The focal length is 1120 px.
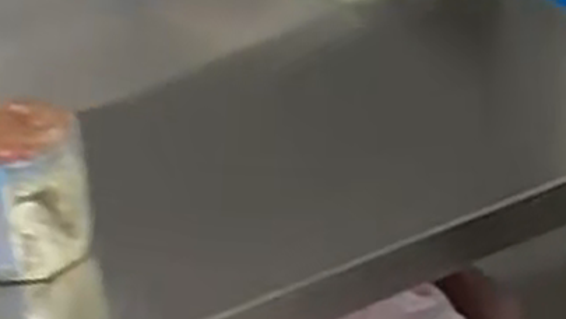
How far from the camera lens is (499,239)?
0.791 metres

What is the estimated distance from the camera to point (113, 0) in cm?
129.6

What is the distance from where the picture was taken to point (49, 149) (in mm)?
688

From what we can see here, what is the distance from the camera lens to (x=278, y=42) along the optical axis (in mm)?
1016

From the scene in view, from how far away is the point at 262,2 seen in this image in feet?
4.000

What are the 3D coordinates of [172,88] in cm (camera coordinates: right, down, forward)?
(-9.3, -5.9, 93.4)

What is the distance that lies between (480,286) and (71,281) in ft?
2.208

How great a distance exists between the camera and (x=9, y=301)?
0.718 metres

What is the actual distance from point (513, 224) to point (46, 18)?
68.0 centimetres

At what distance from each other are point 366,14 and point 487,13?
0.121 metres

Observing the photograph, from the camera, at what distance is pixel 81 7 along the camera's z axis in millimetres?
1266

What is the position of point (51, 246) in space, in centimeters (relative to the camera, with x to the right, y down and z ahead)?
(-14.9, 5.6, 71.2)

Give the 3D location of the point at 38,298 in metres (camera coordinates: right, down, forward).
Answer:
(-0.160, 0.091, 0.727)

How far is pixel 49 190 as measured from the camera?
68.8cm

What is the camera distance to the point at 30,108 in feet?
2.361

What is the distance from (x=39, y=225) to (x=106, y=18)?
619 millimetres
